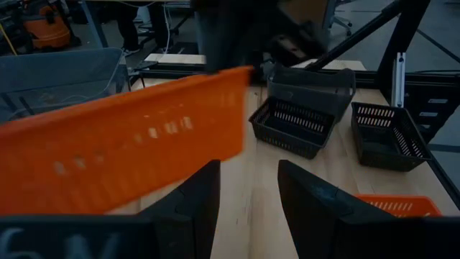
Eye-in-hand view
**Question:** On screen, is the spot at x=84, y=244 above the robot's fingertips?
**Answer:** no

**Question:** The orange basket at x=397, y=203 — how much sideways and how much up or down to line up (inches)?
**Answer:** 9.2 inches to the right and 6.3 inches down

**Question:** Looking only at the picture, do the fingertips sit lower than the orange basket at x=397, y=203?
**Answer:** no

